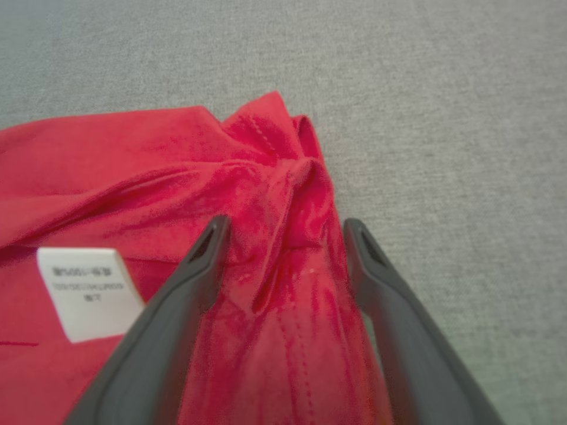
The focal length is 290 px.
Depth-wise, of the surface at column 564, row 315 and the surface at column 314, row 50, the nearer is the surface at column 564, row 315.
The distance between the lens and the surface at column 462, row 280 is 9.5 cm.
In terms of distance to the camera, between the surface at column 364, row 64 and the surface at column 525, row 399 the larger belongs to the surface at column 364, row 64.
